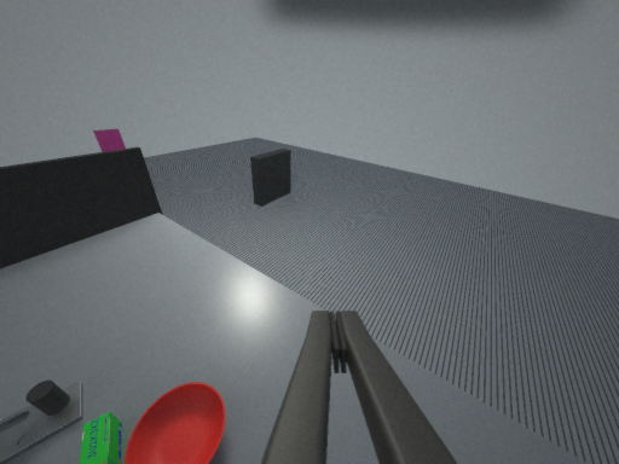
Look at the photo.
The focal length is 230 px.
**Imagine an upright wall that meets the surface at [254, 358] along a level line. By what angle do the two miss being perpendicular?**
0 deg

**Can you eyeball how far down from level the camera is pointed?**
33 deg

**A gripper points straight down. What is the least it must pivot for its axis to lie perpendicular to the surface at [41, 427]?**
0 deg

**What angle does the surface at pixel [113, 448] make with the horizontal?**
88 deg

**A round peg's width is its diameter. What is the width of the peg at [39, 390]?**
1.1in

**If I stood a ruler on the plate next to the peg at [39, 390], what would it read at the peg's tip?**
1.8in

